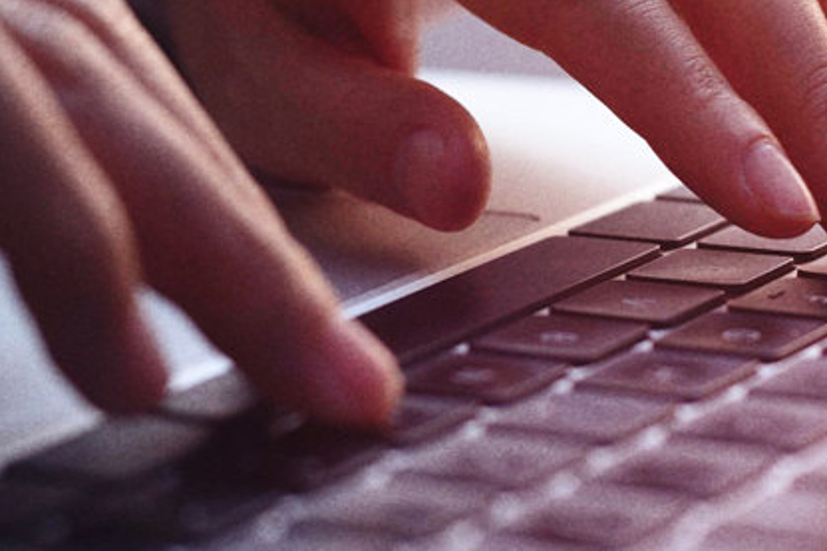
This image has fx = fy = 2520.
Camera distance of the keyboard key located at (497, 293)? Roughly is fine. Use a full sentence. The distance between the lens and the keyboard key located at (497, 293) is 17 in.
